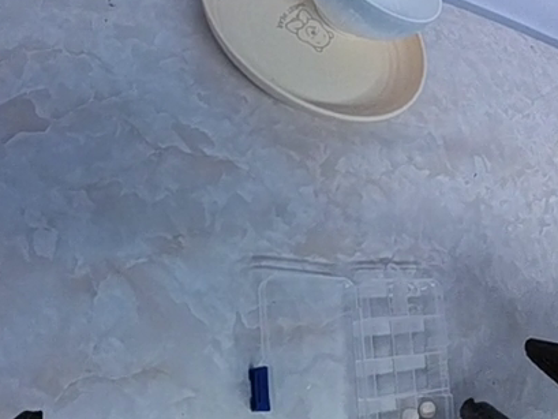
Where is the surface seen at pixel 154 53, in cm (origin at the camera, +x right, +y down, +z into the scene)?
(-8.3, -10.6, 30.8)

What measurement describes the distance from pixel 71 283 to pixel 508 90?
1.543ft

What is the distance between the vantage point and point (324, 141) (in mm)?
343

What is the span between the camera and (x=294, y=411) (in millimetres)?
268

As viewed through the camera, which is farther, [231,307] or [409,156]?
[409,156]

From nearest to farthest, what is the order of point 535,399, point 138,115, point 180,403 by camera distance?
point 180,403
point 138,115
point 535,399

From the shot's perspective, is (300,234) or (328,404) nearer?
(328,404)

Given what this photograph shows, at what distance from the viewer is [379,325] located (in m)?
0.31

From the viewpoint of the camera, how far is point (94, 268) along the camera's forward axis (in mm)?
248

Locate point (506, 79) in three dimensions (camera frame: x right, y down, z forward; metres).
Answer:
(0.258, -0.144, 0.490)

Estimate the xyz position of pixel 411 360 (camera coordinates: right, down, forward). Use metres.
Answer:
(0.092, 0.104, 0.313)

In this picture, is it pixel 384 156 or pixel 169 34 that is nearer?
pixel 169 34

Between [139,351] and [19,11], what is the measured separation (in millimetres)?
236

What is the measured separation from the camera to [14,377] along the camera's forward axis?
210mm

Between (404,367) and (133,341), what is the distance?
18.0cm

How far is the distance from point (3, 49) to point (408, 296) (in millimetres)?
321

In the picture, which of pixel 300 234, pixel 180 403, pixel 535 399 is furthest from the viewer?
pixel 535 399

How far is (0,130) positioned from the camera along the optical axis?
24.7cm

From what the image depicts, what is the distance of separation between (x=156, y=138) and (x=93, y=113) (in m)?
0.04

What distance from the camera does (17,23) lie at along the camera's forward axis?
0.892 feet

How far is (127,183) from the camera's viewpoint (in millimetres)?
271

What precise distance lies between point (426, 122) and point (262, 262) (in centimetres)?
20.5

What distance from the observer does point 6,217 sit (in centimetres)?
23.4
